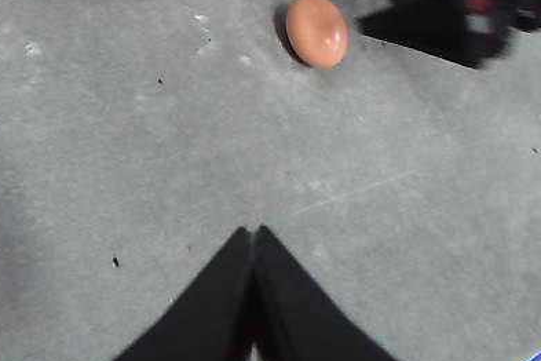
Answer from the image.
**Question:** Please say if the reddish-brown egg is on the left or right of the tool.
**Answer:** right

**Question:** Forward gap along the gripper's axis between gripper tips and the reddish-brown egg? (in millimeters) Number only.
**Answer:** 354

